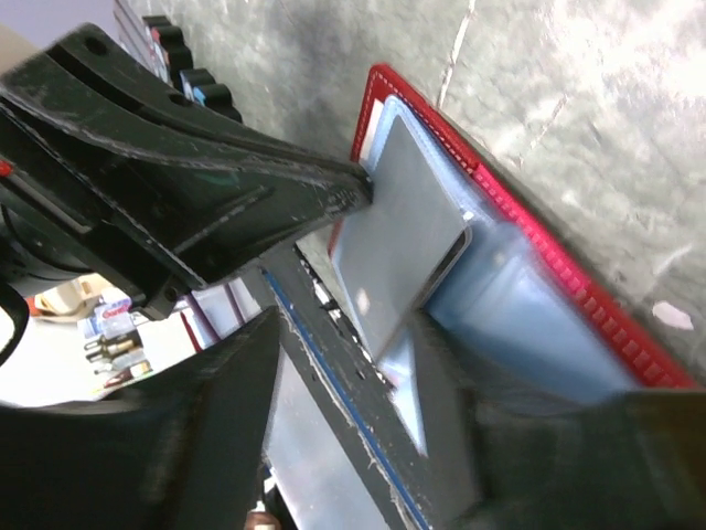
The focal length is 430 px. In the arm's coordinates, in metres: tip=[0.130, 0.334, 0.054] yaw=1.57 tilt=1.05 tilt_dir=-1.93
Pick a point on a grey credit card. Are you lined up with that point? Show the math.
Grey credit card: at (395, 248)
Spot straight below the gripper: (405, 294)
Offset right in the picture ≈ -0.008 m
Offset up in the picture ≈ 0.015 m
Picture right, in the arm's axes = (cos(yaw), sin(yaw)) = (cos(1.57), sin(1.57)) = (0.001, 1.000)
Picture up, in the arm's axes = (-sin(yaw), cos(yaw)) = (-1.000, 0.001)
Move = offset right × picture right + offset up × picture up = -0.008 × (0.001, 1.000) + 0.015 × (-1.000, 0.001) = (-0.015, -0.008) m
Target = tip + move = (0.130, 0.334) + (-0.015, -0.008) = (0.115, 0.326) m
Length of the move = √((-0.015)² + (-0.008)²) = 0.017 m
Lined up (within 0.02 m)? 0.017 < 0.02, so yes
